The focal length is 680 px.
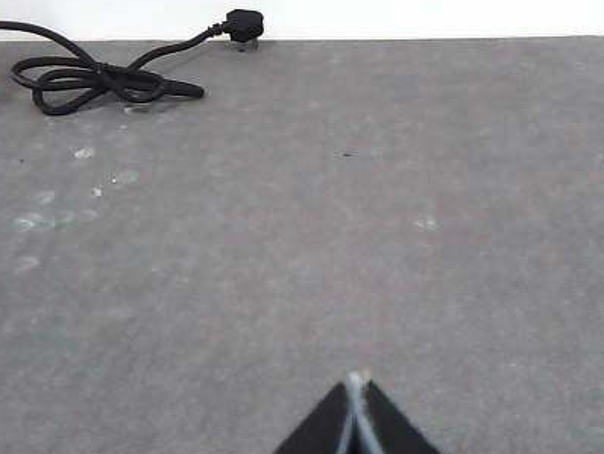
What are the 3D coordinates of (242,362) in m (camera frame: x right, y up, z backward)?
(-0.027, -0.061, -0.308)

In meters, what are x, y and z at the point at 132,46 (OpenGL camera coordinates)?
(-0.167, 0.179, -0.713)

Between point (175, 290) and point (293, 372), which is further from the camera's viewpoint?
point (175, 290)

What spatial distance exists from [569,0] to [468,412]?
1.906ft

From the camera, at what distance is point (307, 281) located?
360 mm

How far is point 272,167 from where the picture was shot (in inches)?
18.68

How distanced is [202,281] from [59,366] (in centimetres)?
8.3

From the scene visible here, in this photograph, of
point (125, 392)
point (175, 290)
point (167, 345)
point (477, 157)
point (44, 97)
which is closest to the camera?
point (125, 392)

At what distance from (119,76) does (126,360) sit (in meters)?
0.321

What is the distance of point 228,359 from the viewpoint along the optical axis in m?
0.310

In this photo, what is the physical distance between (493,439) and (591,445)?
0.038 meters

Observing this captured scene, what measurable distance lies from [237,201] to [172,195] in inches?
1.66

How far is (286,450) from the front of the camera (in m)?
0.097

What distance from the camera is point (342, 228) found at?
1.327ft

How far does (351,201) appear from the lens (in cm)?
43.4

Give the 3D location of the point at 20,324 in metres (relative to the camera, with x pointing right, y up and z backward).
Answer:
(-0.133, -0.046, -0.335)

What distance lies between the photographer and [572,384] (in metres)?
0.288

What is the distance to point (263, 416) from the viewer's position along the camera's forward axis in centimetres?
28.0

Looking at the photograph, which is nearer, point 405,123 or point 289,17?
point 405,123

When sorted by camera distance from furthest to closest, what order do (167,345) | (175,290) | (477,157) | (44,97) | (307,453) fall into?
1. (44,97)
2. (477,157)
3. (175,290)
4. (167,345)
5. (307,453)

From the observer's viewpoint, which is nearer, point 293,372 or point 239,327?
point 293,372

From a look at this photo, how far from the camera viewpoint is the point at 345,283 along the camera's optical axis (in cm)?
35.7

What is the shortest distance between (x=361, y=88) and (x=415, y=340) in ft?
1.113
